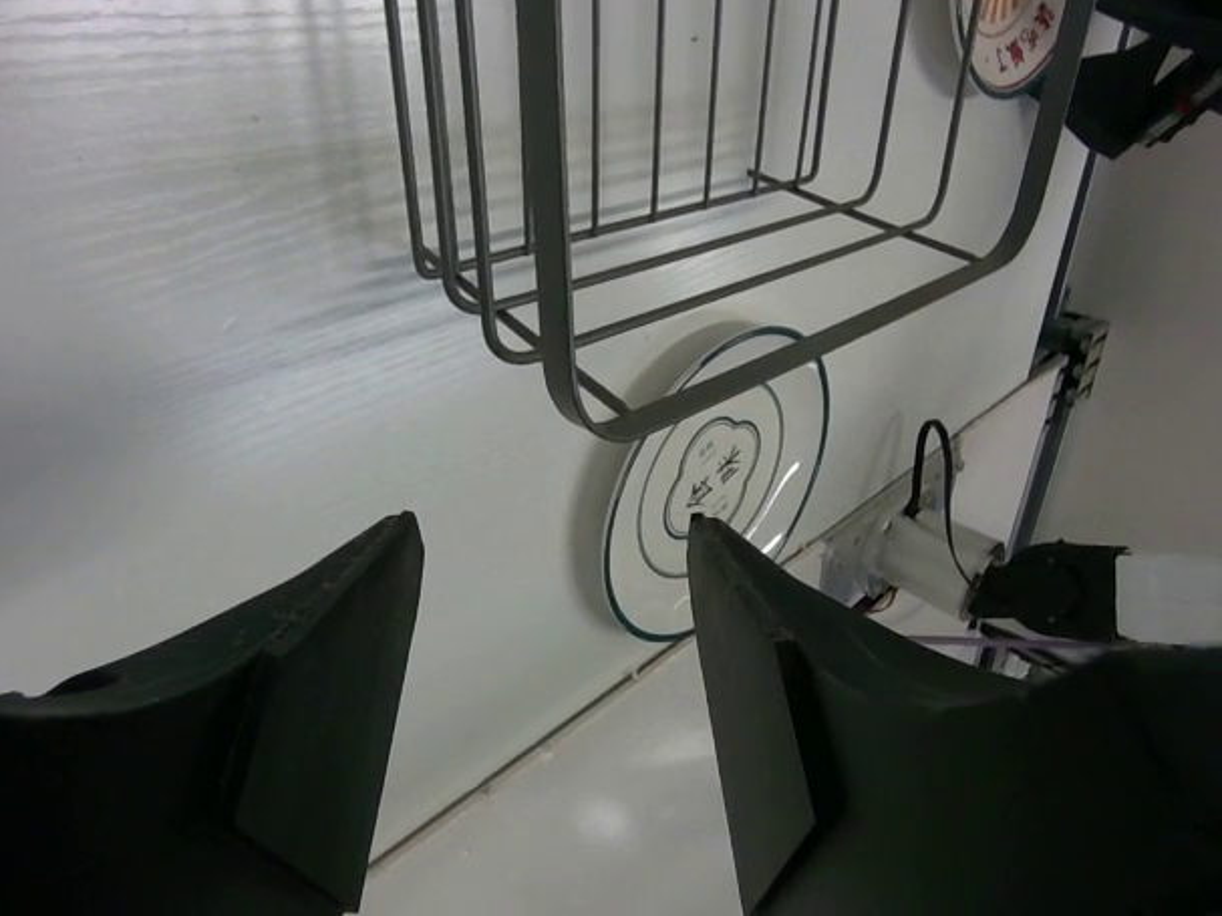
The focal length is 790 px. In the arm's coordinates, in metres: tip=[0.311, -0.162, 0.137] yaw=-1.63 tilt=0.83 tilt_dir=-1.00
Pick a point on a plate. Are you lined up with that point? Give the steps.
Plate: pixel (741, 462)
Where the gripper would land if it went straight down: (270, 360)
Error right in the picture ≈ 0.247 m
Error up in the picture ≈ -0.118 m
Picture right, in the arm's axes = (cos(yaw), sin(yaw)) = (cos(-1.63), sin(-1.63)) = (-0.059, -0.998)
Picture up, in the arm's axes = (-sin(yaw), cos(yaw)) = (0.998, -0.059)
Move = error right × picture right + error up × picture up = 0.247 × (-0.059, -0.998) + (-0.118) × (0.998, -0.059) = (-0.132, -0.240) m
New position = tip + move = (0.311, -0.162) + (-0.132, -0.240) = (0.179, -0.402) m
Distance to move = √((-0.132)² + (-0.240)²) = 0.274 m
Lined up (within 0.02 m)? 0.274 ≥ 0.02, so no
